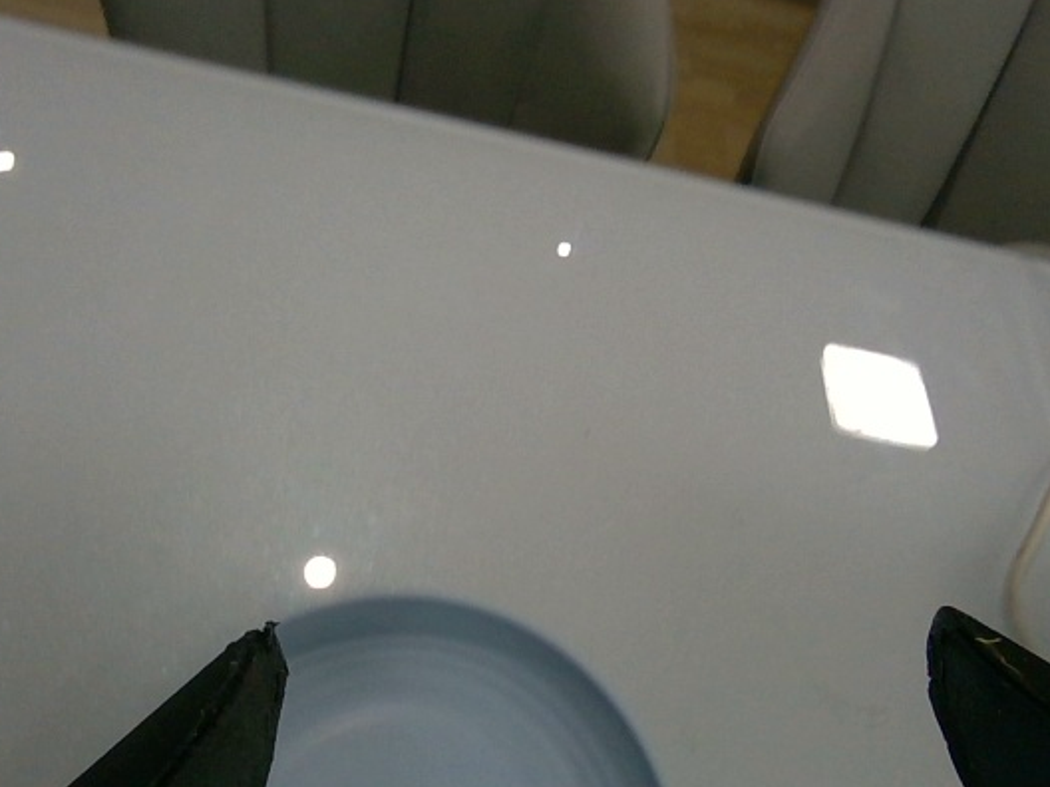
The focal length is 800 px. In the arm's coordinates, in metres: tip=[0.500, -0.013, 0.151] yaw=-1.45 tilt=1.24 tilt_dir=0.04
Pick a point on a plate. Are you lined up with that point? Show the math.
Plate: at (452, 780)
Where the gripper would land if lowered straight down: below the image
Error right in the image ~ 0.024 m
Error up in the image ~ 0.050 m
Image right, in the arm's axes = (cos(yaw), sin(yaw)) = (cos(-1.45), sin(-1.45)) = (0.121, -0.993)
Image up, in the arm's axes = (-sin(yaw), cos(yaw)) = (0.993, 0.121)
Move = error right * image right + error up * image up = 0.024 * (0.121, -0.993) + 0.050 * (0.993, 0.121) = (0.053, -0.018) m
New position = tip + move = (0.500, -0.013) + (0.053, -0.018) = (0.553, -0.031) m
Length of the move = sqrt(0.053**2 + (-0.018)**2) = 0.056 m
Lined up (within 0.02 m)? 0.056 >= 0.02, so no
